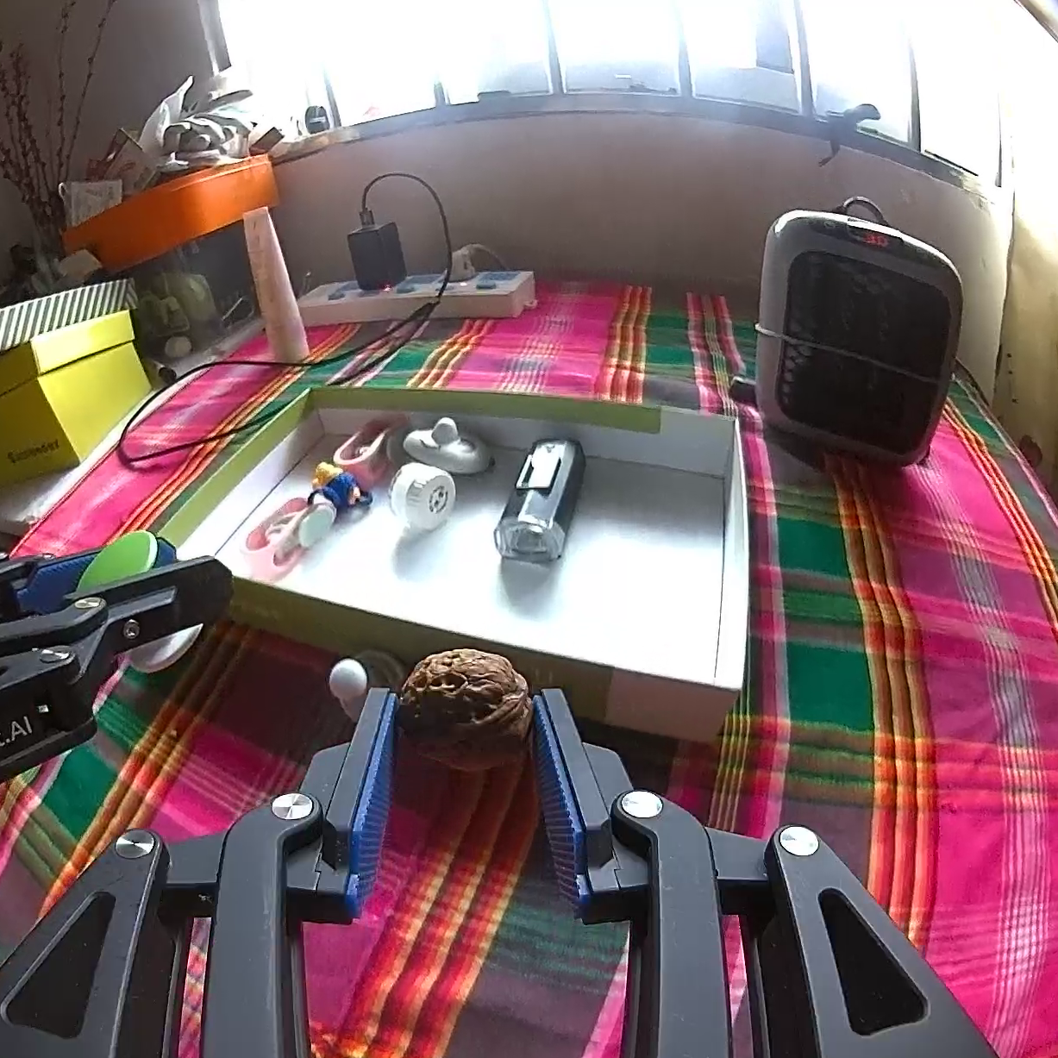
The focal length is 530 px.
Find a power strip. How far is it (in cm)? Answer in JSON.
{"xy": [498, 294], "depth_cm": 41.7}
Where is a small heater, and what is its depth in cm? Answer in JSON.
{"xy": [858, 329], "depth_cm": 18.8}
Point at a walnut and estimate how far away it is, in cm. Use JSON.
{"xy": [465, 703], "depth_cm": 10.5}
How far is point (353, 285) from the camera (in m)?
0.507
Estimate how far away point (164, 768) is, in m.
0.175
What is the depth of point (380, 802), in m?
0.089
